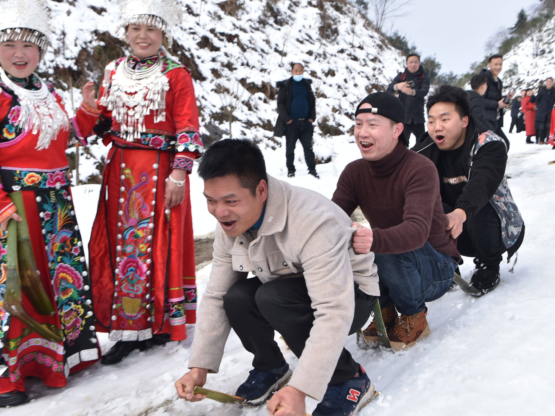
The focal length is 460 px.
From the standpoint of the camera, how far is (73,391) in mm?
2110

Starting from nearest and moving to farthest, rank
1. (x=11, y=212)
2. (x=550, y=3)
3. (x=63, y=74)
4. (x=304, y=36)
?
(x=11, y=212) < (x=63, y=74) < (x=304, y=36) < (x=550, y=3)

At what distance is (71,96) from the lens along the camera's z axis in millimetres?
6779

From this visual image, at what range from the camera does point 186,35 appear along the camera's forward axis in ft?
35.2

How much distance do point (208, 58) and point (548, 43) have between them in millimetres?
31351

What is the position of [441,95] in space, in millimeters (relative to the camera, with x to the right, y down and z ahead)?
(914, -625, 2479)

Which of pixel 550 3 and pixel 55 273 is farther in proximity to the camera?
pixel 550 3

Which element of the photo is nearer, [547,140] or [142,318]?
[142,318]

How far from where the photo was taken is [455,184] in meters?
2.64

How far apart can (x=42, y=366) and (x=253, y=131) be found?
26.8ft

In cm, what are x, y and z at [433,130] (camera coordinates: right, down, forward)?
(90, -44, 255)

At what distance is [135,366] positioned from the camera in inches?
91.4

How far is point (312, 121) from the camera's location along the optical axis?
7171 millimetres

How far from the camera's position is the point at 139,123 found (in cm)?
239

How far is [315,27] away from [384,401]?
49.5 ft

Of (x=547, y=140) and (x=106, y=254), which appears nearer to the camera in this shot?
(x=106, y=254)

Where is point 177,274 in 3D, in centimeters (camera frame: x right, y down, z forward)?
(-53, 35, 246)

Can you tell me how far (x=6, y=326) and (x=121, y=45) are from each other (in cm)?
816

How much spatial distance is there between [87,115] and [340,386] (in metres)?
1.86

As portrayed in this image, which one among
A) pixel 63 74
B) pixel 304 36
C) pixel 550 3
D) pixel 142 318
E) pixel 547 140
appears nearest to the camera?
pixel 142 318

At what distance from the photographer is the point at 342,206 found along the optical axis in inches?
91.4

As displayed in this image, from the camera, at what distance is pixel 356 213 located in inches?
200

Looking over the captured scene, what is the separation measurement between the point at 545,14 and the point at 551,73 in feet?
38.5
